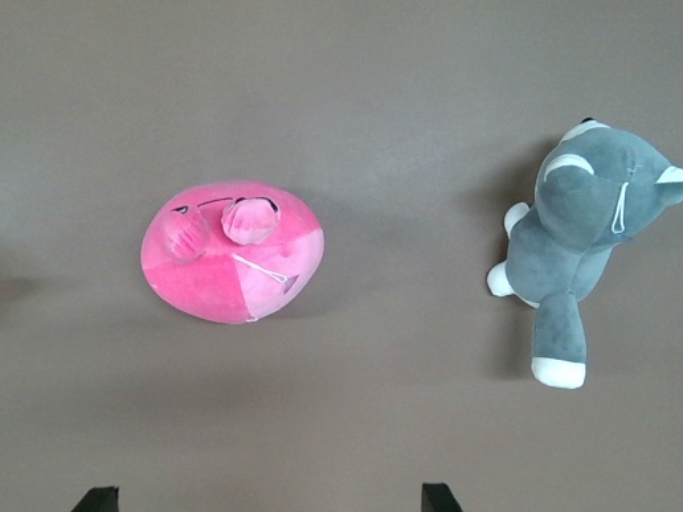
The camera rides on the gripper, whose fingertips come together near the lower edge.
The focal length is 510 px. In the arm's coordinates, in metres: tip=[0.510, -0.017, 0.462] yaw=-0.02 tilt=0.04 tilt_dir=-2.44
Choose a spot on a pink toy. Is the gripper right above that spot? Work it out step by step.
Pink toy: pixel (232, 249)
Spot straight below the gripper: (302, 302)
Offset right in the image ≈ -0.059 m
Offset up in the image ≈ 0.070 m
Image right, in the arm's axes = (cos(yaw), sin(yaw)) = (cos(-0.02), sin(-0.02)) = (1.000, -0.020)
Image up, in the arm's axes = (-sin(yaw), cos(yaw)) = (0.020, 1.000)
Move = offset right × image right + offset up × image up = -0.059 × (1.000, -0.020) + 0.070 × (0.020, 1.000) = (-0.058, 0.071) m
New position = tip + move = (0.510, -0.017) + (-0.058, 0.071) = (0.452, 0.054) m
Distance to move = √((-0.058)² + 0.071²) = 0.092 m
Lined up (within 0.02 m)? 0.092 ≥ 0.02, so no
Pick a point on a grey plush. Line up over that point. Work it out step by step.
Grey plush: pixel (606, 183)
Spot straight below the gripper: (302, 302)
Offset right in the image ≈ 0.280 m
Offset up in the image ≈ 0.127 m
Image right, in the arm's axes = (cos(yaw), sin(yaw)) = (cos(-0.02), sin(-0.02)) = (1.000, -0.020)
Image up, in the arm's axes = (-sin(yaw), cos(yaw)) = (0.020, 1.000)
Move = offset right × image right + offset up × image up = 0.280 × (1.000, -0.020) + 0.127 × (0.020, 1.000) = (0.283, 0.121) m
New position = tip + move = (0.510, -0.017) + (0.283, 0.121) = (0.793, 0.104) m
Distance to move = √(0.283² + 0.121²) = 0.308 m
Lined up already (within 0.02 m)? 0.308 ≥ 0.02, so no
